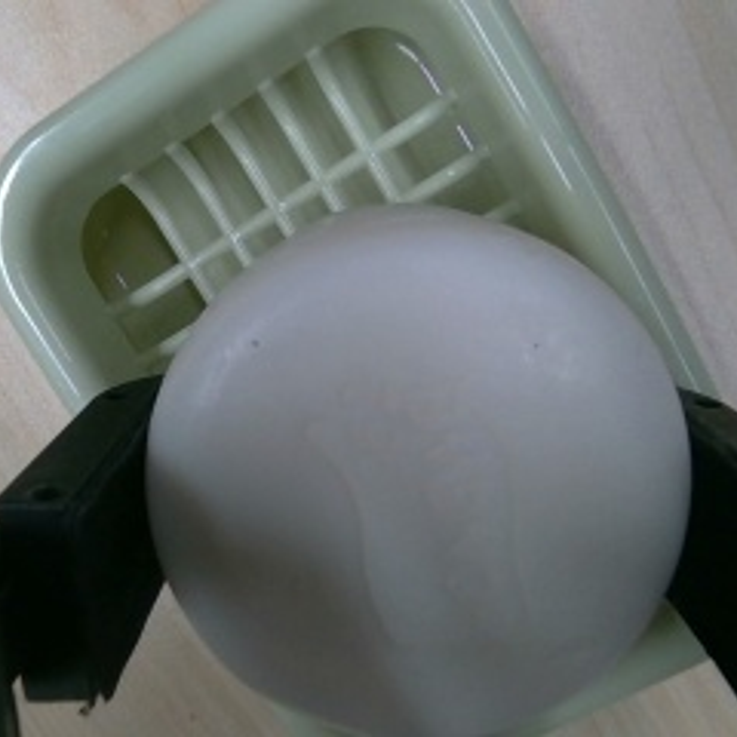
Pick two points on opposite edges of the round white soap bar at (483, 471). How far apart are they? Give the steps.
Actual size ~ 5.9 cm
Edges: (148, 471), (686, 471)
Size in the image = 686 - 148 = 538 px
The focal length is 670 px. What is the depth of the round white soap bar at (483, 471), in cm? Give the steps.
Depth = focal length * actual size / size in the image = 670 * 5.9 / 538 = 7.3 cm
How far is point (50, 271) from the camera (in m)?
0.100
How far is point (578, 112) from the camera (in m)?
0.118
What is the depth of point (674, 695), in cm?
14.0
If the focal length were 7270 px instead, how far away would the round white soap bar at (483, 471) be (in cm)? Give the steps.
Depth = focal length * actual size / size in the image = 7270 * 5.9 / 538 = 79.7 cm
